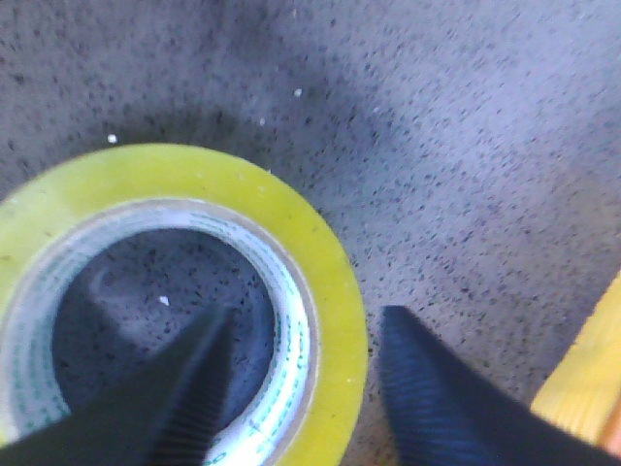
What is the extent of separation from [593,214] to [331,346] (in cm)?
15.7

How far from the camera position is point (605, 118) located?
0.769ft

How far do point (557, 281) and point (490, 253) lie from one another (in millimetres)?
35

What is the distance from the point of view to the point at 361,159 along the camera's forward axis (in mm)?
203

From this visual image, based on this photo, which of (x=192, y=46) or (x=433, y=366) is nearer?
(x=433, y=366)

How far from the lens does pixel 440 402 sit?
0.075 meters

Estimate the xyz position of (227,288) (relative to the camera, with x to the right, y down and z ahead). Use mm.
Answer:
(-30, 25, 182)

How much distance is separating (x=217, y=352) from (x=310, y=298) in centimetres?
6.1

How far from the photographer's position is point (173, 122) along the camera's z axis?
0.591 ft

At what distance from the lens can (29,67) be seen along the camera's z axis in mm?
165

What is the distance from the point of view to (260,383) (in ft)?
0.596

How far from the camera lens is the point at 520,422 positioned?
6.9 centimetres

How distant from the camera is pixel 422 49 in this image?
0.215m

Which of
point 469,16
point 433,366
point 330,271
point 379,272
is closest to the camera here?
point 433,366

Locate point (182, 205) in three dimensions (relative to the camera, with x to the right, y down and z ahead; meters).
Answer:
(-0.037, -0.005, 0.141)

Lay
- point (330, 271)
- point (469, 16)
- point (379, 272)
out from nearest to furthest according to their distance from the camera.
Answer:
point (330, 271), point (379, 272), point (469, 16)

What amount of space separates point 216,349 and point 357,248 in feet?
0.383

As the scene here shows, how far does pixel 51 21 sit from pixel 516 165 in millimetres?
197

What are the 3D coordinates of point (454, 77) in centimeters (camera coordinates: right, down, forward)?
(6.7, -6.6, 21.8)

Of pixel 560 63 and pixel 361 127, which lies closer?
pixel 361 127

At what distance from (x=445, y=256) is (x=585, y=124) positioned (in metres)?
0.099

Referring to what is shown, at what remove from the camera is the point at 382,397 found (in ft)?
0.294

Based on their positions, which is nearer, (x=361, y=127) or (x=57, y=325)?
(x=57, y=325)
